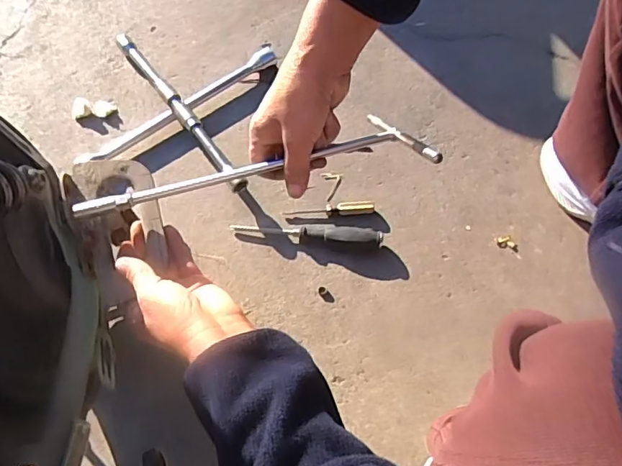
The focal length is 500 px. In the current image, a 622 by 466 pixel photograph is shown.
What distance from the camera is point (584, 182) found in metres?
0.575

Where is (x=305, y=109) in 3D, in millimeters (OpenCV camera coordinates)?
(-4, -93, 373)

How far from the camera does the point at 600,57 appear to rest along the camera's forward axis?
0.512 meters

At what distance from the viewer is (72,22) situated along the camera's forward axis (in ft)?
2.498

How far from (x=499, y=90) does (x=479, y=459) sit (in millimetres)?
630

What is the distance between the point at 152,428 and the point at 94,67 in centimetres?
51.6

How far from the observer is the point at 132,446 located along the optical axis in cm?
55.1

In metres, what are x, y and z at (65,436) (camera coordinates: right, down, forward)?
(-0.175, 0.145, 0.353)

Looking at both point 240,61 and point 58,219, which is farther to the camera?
point 240,61

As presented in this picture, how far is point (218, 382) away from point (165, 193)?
0.541 feet

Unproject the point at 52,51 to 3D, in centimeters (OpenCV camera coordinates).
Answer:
(-38.4, -27.1, 74.0)

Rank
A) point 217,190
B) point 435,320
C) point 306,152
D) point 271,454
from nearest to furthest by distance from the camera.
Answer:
point 271,454 → point 306,152 → point 435,320 → point 217,190

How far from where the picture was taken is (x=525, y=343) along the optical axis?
270 millimetres

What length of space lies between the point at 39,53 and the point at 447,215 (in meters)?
0.636

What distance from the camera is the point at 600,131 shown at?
54.3 centimetres

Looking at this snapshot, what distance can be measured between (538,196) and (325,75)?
0.406 meters

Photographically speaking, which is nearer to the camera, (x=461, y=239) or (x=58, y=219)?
(x=58, y=219)

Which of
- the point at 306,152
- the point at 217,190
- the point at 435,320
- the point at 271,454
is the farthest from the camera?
the point at 217,190

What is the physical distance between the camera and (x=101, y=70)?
2.408ft

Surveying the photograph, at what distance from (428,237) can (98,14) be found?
0.602 m

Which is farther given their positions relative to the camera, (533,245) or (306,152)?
(533,245)

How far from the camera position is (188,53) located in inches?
29.21

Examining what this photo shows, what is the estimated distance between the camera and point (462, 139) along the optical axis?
0.686m
